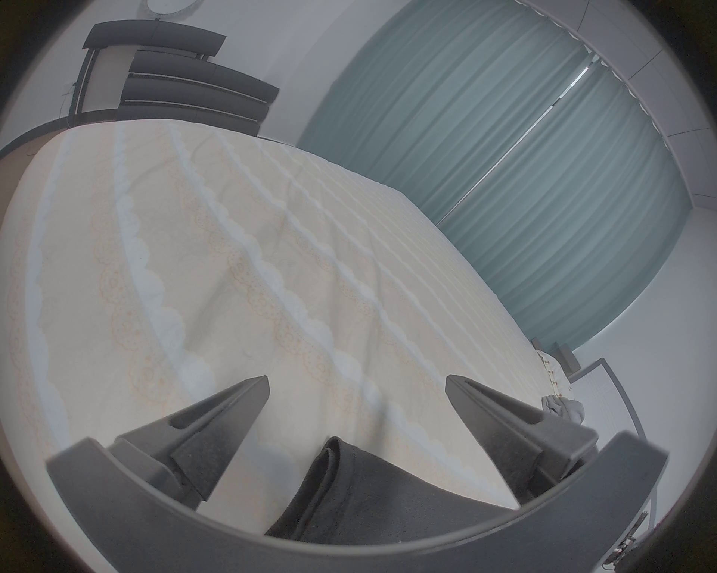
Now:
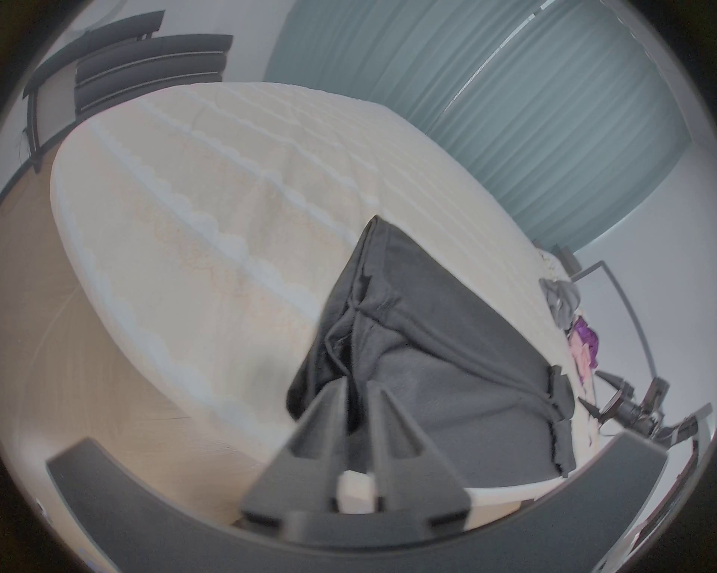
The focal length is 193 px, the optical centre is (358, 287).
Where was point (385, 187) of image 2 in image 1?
[379, 332]
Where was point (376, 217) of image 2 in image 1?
[341, 437]
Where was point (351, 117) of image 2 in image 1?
[362, 202]
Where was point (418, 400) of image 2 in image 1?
out of view
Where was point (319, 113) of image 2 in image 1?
[321, 192]
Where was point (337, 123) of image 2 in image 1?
[340, 210]
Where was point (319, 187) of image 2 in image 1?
[251, 354]
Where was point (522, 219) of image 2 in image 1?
[524, 316]
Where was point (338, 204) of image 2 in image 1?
[277, 398]
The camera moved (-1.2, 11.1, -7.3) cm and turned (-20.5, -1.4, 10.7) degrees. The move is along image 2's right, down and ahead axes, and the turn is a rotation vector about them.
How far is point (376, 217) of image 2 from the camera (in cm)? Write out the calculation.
Same point in image 1: (341, 437)
Lens distortion: too large to triangulate
Depth ≈ 17.9 cm
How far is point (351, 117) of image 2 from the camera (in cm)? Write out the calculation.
Same point in image 1: (362, 202)
Lens distortion: too large to triangulate
Depth ≈ 38.6 cm
